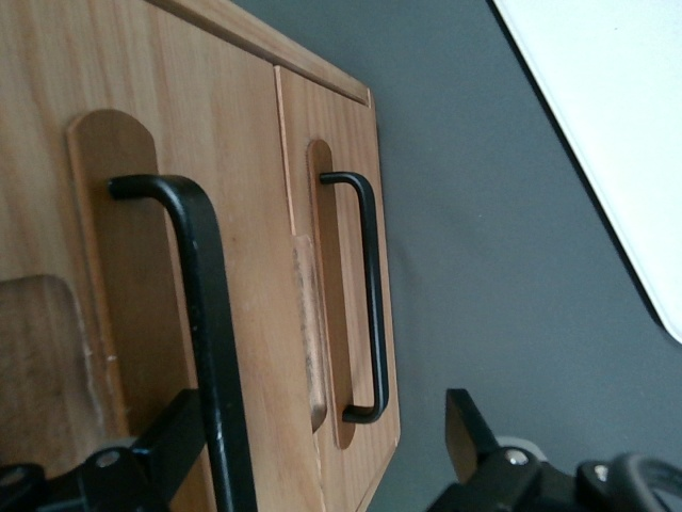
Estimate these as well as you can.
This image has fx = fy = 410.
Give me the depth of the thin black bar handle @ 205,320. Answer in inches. 4.6 in
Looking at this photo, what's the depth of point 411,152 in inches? 14.8 in
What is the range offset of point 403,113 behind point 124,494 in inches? 11.6 in
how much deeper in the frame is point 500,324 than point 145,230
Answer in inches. 9.1 in
